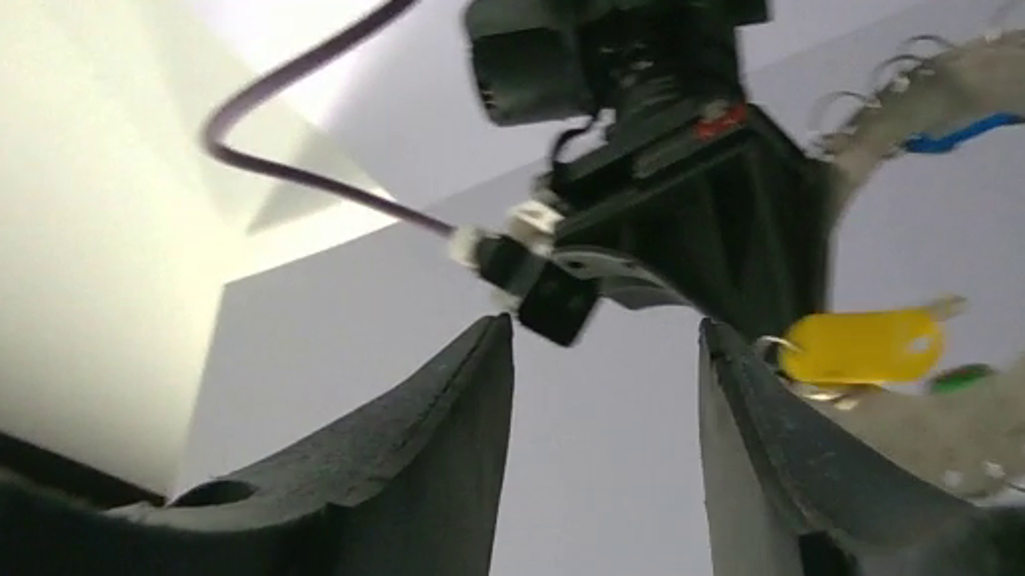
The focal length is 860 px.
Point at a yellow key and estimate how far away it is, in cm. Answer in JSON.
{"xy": [851, 346], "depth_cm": 26.0}
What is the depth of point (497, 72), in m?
0.373
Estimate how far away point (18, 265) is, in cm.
121.8
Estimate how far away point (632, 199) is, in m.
0.321
